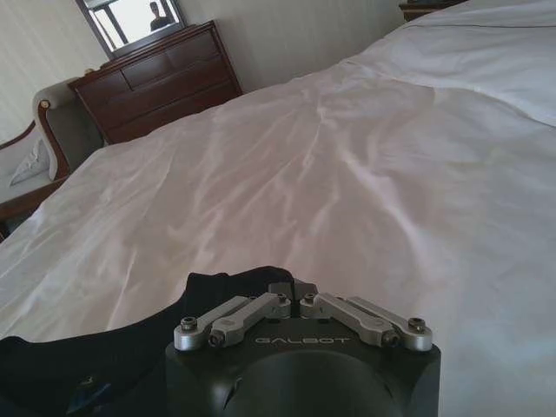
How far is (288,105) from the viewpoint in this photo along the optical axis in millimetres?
924

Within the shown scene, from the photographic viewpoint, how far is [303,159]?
0.611 metres

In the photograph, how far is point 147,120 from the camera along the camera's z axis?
252.6cm

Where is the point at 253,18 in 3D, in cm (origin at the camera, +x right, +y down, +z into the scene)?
(-16.1, -152.7, 266.0)

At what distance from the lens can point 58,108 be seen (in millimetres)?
2303

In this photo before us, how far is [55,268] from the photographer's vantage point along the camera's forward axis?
1.924ft

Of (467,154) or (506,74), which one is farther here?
(506,74)

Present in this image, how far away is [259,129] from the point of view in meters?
0.825

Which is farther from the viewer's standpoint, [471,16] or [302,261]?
[471,16]

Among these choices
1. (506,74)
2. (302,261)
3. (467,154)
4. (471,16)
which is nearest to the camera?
(302,261)

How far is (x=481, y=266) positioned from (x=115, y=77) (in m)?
2.630

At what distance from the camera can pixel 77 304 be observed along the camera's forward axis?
460 mm

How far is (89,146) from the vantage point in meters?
2.660

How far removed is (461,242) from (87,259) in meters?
0.539

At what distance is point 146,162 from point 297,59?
7.617 ft

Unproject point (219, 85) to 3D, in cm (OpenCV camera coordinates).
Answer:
(-39.5, -91.9, 246.3)

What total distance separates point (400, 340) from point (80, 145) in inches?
114.50

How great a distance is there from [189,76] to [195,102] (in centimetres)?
18.9

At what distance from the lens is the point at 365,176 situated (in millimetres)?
488

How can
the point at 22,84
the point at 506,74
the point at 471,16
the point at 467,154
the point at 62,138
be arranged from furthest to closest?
the point at 22,84
the point at 62,138
the point at 471,16
the point at 506,74
the point at 467,154

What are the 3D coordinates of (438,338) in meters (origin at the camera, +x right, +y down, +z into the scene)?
(0.129, 0.099, 0.263)

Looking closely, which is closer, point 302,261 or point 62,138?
point 302,261

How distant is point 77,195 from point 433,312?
880mm
